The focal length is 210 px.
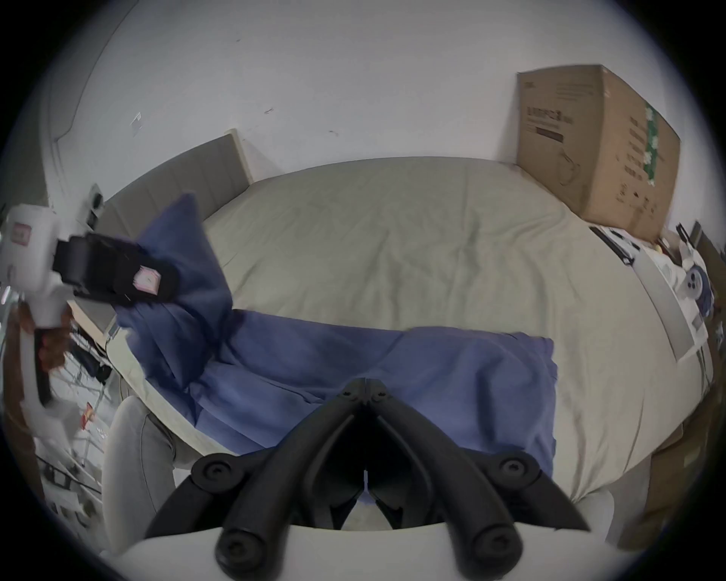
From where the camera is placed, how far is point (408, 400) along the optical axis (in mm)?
171

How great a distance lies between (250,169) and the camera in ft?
3.538

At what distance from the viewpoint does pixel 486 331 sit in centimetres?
22.6

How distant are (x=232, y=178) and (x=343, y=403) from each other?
1312 mm

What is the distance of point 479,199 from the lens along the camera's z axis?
469 millimetres

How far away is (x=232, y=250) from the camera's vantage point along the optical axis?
1.559 feet

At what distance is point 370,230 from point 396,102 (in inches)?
32.10

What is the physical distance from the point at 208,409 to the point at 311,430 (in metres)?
0.196

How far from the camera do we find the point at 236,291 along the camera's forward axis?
13.98 inches

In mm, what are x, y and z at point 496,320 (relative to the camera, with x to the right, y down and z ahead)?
(166, 36, 233)

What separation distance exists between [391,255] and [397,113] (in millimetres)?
878

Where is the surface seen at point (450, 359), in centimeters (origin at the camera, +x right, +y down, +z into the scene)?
(8.4, 6.6, 18.8)

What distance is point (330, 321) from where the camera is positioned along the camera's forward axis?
0.276 m

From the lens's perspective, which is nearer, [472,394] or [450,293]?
[472,394]

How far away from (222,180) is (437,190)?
1055 mm

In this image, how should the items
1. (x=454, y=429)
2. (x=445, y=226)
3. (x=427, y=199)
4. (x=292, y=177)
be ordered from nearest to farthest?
(x=454, y=429) → (x=445, y=226) → (x=427, y=199) → (x=292, y=177)

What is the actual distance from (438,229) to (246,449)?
1.455 feet

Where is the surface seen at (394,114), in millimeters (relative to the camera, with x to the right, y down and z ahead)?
(146, -818, 775)

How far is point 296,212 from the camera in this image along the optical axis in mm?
554

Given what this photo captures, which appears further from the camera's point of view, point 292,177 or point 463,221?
point 292,177

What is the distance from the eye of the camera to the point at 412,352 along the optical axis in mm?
209

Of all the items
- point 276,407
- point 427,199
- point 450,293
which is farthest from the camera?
point 427,199

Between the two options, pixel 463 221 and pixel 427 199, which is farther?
pixel 427 199
